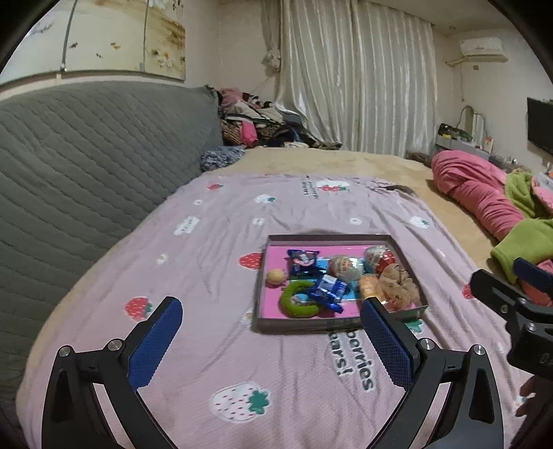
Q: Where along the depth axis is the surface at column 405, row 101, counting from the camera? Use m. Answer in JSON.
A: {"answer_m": 2.010}
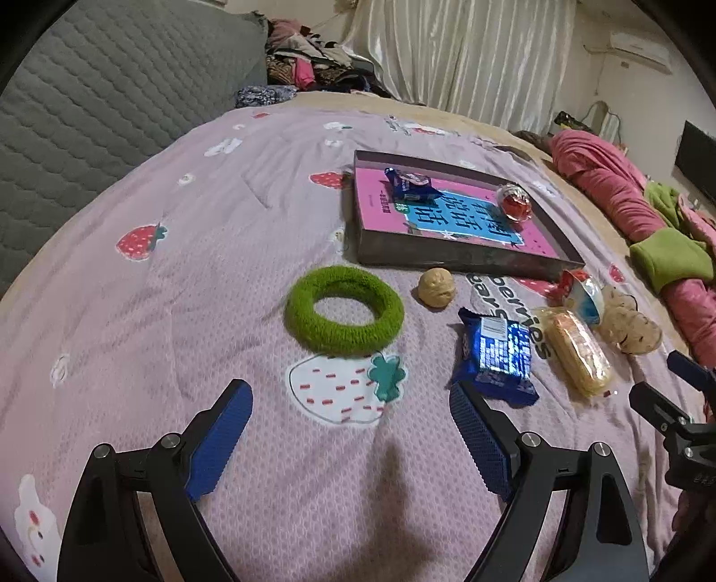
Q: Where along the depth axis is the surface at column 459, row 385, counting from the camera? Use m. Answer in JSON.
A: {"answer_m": 0.108}
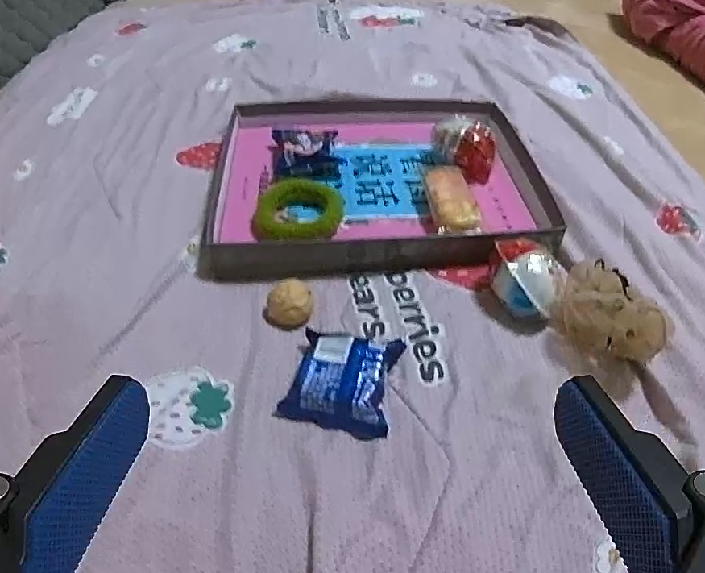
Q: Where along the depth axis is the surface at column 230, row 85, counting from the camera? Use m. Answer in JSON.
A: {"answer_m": 0.602}
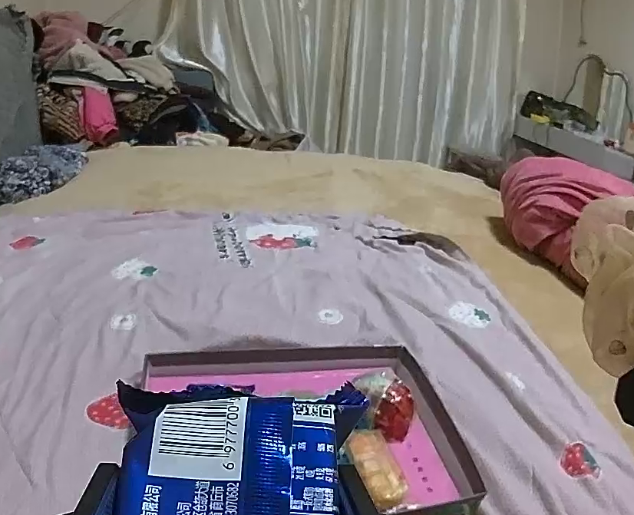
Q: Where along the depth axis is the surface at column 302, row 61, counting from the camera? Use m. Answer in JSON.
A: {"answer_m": 2.589}
